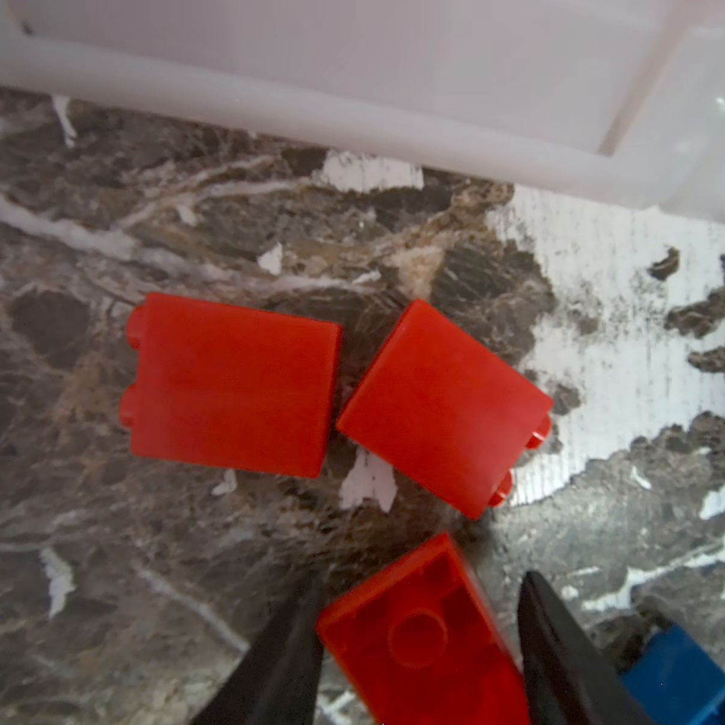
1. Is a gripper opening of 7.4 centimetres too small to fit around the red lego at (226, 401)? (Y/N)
N
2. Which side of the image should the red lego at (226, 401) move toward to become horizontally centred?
Right
